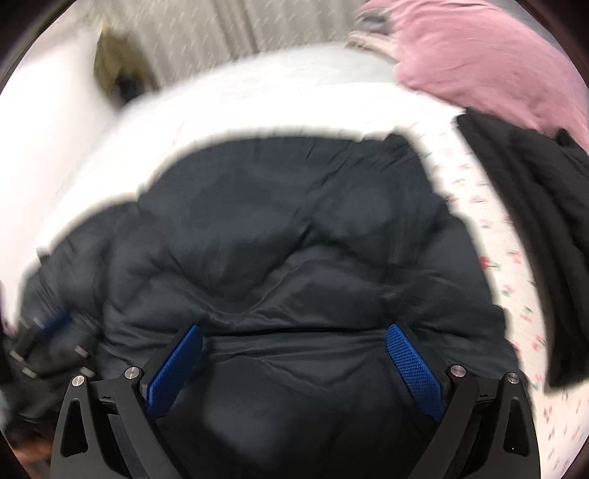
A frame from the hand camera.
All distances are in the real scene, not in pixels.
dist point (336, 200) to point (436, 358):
3.7 inches.
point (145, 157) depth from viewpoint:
13.1 inches.
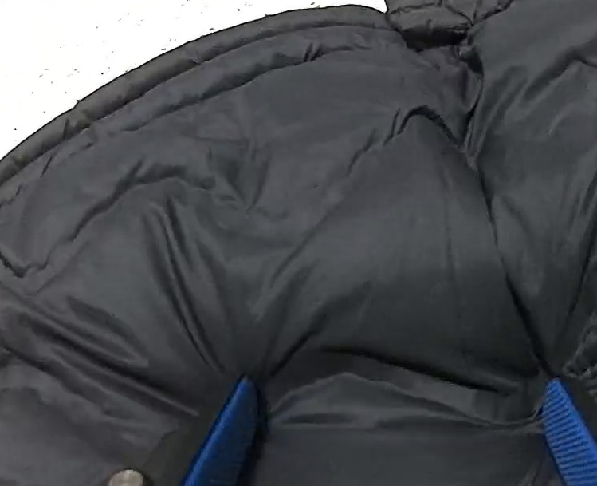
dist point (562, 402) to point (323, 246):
2.8 inches.
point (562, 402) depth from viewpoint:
3.6 inches.
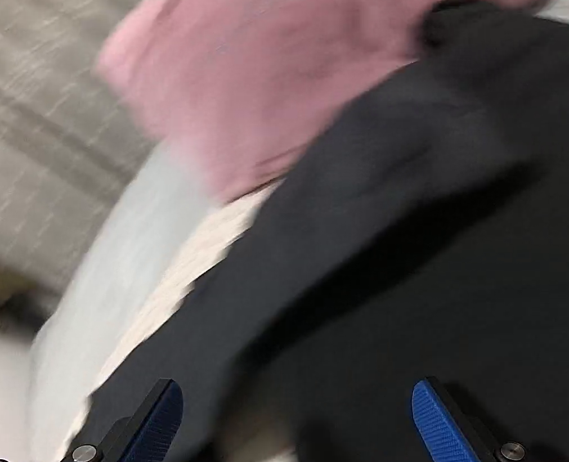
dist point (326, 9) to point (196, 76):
6.9 inches.
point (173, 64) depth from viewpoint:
15.8 inches.
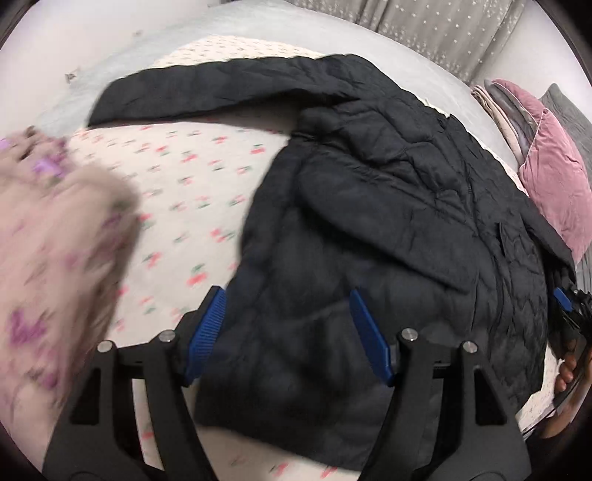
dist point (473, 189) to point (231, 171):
14.3 inches.
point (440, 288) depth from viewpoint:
7.0 inches.
